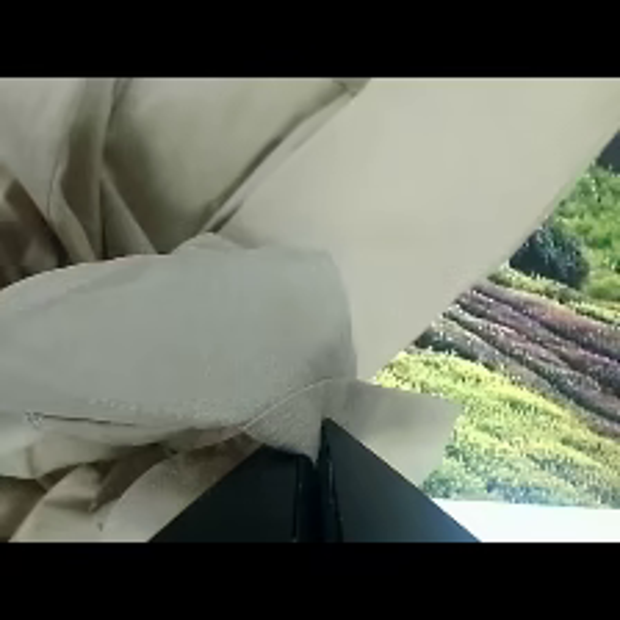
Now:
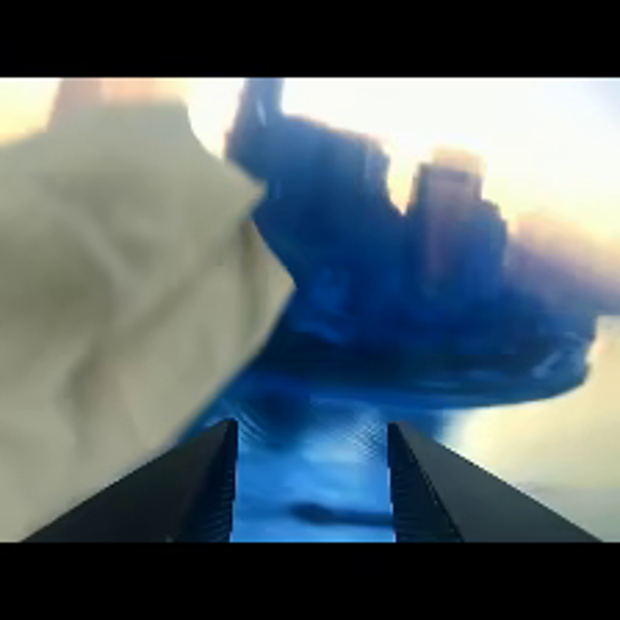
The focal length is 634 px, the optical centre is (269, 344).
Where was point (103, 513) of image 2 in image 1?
on the gripper
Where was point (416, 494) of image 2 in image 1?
on the gripper
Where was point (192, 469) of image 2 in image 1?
on the gripper
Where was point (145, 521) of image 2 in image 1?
on the gripper
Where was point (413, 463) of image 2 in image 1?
on the gripper
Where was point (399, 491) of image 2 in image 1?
on the gripper
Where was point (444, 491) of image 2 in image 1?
on the gripper
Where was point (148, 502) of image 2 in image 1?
on the gripper
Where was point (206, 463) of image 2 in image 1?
on the gripper
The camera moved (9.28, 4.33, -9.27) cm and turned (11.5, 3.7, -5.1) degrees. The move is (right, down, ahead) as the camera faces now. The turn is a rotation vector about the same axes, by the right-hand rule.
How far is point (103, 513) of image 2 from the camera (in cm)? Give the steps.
Same point in image 1: it moves with the camera, so can't triangulate
Depth by eye ≈ 10.9 cm
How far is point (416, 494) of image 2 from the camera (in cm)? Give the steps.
Same point in image 1: it moves with the camera, so can't triangulate
Depth by eye ≈ 14.3 cm
